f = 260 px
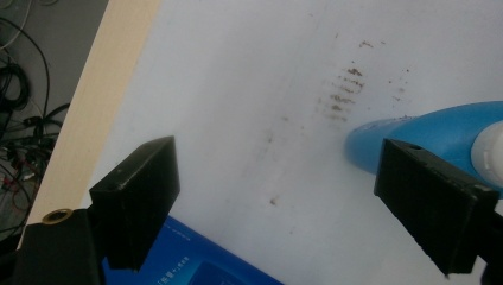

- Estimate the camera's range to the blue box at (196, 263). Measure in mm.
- From the viewpoint of this photo, the blue box at (196, 263) is 274 millimeters away.
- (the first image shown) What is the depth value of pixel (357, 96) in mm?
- Seen from the camera, pixel (357, 96) lies at a depth of 294 millimeters.
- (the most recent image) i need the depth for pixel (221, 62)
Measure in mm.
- The distance from the camera to pixel (221, 62) comes out to 324 millimeters.
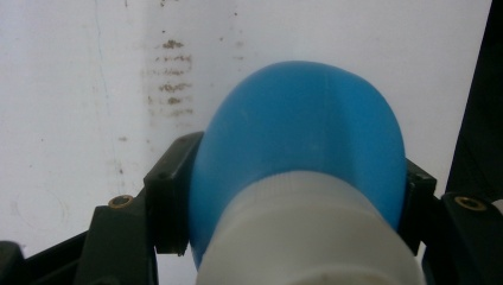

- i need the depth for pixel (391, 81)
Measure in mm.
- The camera is separated from pixel (391, 81) by 203 millimeters.
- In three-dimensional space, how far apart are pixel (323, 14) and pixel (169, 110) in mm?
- The Euclidean distance from pixel (323, 14) to pixel (169, 110) measures 145 millimeters.
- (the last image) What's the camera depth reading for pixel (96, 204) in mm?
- From where the picture was taken, pixel (96, 204) is about 251 millimeters away.
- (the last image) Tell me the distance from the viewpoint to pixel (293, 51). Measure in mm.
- The depth of pixel (293, 51) is 202 millimeters.
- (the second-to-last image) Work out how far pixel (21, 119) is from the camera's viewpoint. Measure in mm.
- The distance from the camera to pixel (21, 119) is 1202 millimeters.
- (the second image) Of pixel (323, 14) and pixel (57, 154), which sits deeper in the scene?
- Checking pixel (323, 14) against pixel (57, 154), the farther from the camera turns out to be pixel (57, 154).
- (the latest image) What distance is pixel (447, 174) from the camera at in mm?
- The z-distance from the camera to pixel (447, 174) is 218 millimeters.
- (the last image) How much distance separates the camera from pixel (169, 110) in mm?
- Pixel (169, 110) sits 221 millimeters from the camera.
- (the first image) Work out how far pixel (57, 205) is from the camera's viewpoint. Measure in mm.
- The distance between the lens and pixel (57, 205) is 393 millimeters.
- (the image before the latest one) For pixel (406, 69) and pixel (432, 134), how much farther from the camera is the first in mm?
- The camera's distance to pixel (406, 69) is greater than its distance to pixel (432, 134) by 147 millimeters.
